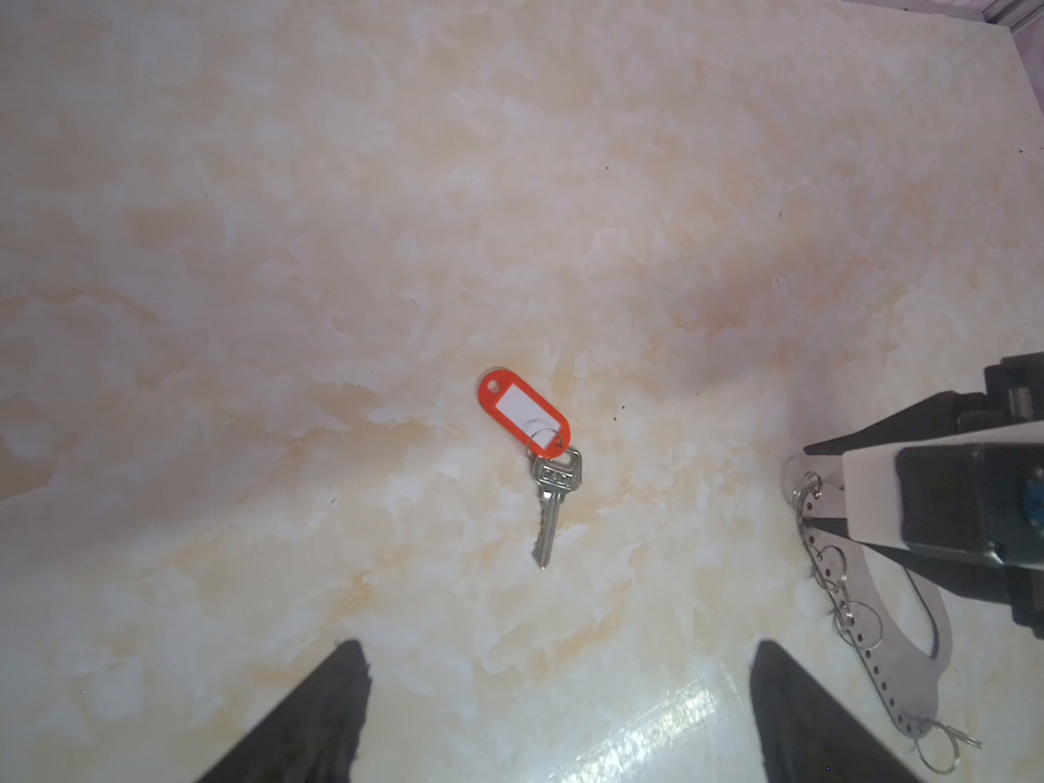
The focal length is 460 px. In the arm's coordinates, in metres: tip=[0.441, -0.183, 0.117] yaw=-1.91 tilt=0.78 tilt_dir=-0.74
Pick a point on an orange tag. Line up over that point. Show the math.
Orange tag: pixel (525, 421)
Spot straight below the gripper: (457, 597)
Gap right in the image ~ 0.027 m
Gap up in the image ~ 0.071 m
Image right, in the arm's axes = (cos(yaw), sin(yaw)) = (cos(-1.91), sin(-1.91)) = (-0.333, -0.943)
Image up, in the arm's axes = (-sin(yaw), cos(yaw)) = (0.943, -0.333)
Move = gap right * image right + gap up * image up = 0.027 * (-0.333, -0.943) + 0.071 * (0.943, -0.333) = (0.058, -0.049) m
Target = tip + move = (0.441, -0.183) + (0.058, -0.049) = (0.499, -0.232) m
Distance to move = sqrt(0.058**2 + (-0.049)**2) = 0.076 m
Already lined up (within 0.02 m)? 0.076 >= 0.02, so no
